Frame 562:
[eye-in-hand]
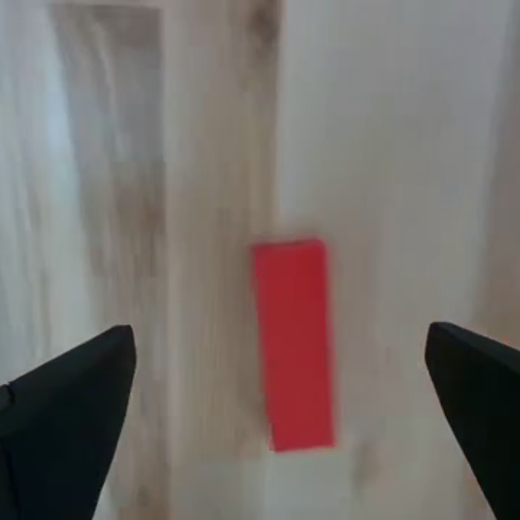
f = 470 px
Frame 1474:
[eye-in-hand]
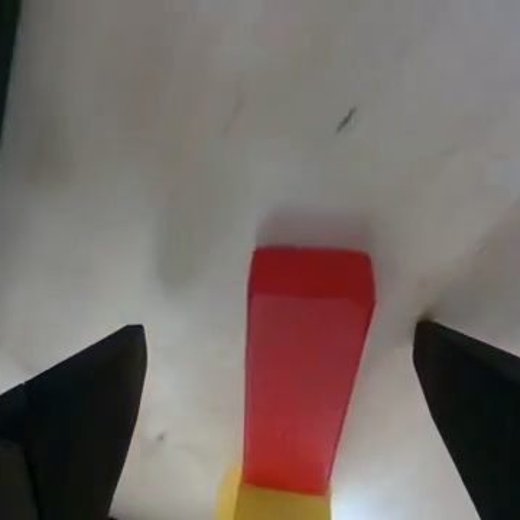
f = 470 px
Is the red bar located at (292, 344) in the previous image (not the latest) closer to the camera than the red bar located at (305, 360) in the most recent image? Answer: no
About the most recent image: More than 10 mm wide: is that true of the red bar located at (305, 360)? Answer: yes
